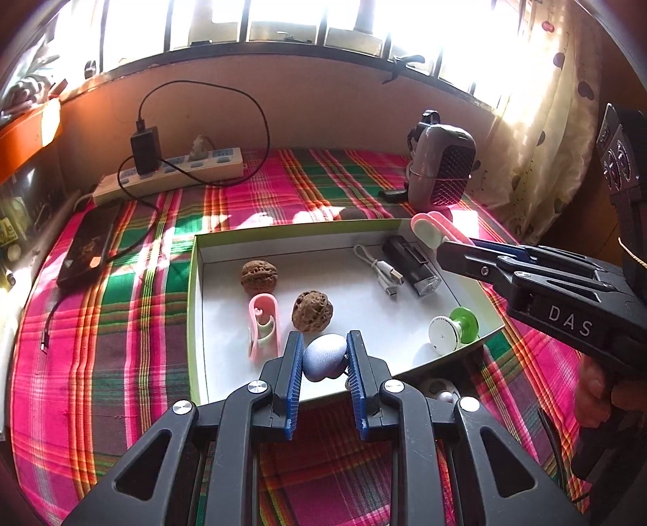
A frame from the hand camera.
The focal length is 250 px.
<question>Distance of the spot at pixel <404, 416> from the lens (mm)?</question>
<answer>62 millimetres</answer>
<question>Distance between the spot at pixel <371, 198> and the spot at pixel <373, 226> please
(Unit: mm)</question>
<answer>122 millimetres</answer>
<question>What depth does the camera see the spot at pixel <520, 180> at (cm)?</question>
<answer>52.5 centimetres</answer>
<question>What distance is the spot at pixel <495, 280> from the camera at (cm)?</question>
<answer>10.5 centimetres</answer>
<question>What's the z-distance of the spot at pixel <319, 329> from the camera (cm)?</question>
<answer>17.3 centimetres</answer>
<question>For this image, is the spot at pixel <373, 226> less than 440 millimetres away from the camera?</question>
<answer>yes</answer>
